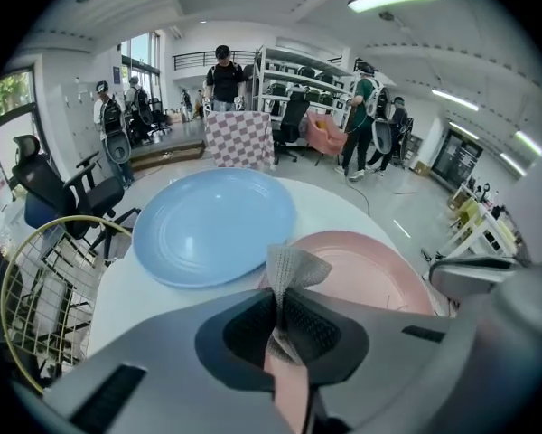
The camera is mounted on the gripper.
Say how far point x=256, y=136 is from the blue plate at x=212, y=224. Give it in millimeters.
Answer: 1388mm
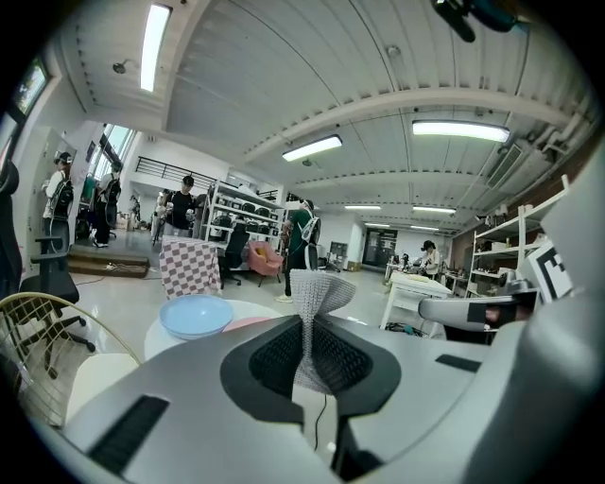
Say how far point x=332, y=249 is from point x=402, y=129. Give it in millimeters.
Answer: 4874mm
